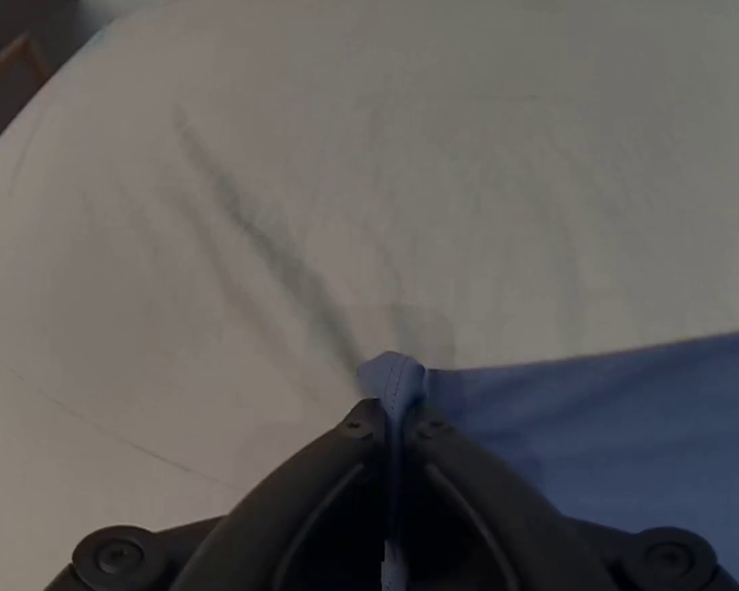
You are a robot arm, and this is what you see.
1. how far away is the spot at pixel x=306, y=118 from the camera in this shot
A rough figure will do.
~22 centimetres.
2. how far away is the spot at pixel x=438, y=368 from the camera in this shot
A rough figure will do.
~13 centimetres.
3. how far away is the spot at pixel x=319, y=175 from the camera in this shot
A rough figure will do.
~19 centimetres.
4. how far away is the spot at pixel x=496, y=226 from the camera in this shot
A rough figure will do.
~15 centimetres.
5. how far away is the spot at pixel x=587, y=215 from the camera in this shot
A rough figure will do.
~15 centimetres.
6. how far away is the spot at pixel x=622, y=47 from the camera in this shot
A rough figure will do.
~20 centimetres.
